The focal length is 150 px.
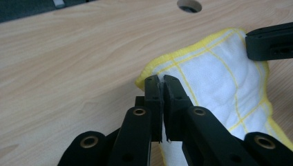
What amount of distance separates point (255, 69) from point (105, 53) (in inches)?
7.06

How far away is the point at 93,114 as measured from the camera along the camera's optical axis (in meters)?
0.168

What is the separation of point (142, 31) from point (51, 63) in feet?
0.464

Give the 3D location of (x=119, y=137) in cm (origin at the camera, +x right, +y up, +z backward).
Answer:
(-1.0, -2.0, -5.7)

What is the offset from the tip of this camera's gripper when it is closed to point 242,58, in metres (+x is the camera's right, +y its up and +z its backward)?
(0.073, 0.023, -0.016)

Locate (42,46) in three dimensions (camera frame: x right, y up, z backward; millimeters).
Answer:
(-148, 52, -213)

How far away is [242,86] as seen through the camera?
0.131 m

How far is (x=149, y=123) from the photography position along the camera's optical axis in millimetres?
64

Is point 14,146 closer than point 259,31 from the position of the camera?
No

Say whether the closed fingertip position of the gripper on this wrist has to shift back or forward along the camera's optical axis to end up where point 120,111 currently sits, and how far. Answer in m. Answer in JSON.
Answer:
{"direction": "forward", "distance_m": 0.061}

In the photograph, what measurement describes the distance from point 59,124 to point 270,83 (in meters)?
0.276

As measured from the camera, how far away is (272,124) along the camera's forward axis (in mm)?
171

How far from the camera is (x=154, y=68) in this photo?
101mm

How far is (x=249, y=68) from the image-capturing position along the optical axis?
0.432ft

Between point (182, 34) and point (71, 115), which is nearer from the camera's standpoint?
point (71, 115)

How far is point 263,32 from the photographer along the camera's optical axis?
0.384 feet

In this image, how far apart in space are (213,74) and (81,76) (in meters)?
0.156

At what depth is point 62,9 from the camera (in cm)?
25.8

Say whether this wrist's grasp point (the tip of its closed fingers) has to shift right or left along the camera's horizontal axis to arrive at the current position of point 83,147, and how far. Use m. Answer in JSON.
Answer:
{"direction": "left", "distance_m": 0.033}

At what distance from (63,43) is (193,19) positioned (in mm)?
221

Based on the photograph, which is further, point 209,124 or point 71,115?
point 71,115

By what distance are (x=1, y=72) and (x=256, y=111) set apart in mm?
308

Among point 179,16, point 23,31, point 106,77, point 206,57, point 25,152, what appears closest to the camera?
point 206,57

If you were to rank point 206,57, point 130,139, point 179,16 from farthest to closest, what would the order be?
1. point 179,16
2. point 206,57
3. point 130,139

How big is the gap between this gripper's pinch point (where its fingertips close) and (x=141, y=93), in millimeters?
78

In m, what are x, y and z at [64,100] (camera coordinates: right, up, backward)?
(-0.096, -0.020, -0.174)

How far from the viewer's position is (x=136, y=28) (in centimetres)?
24.7
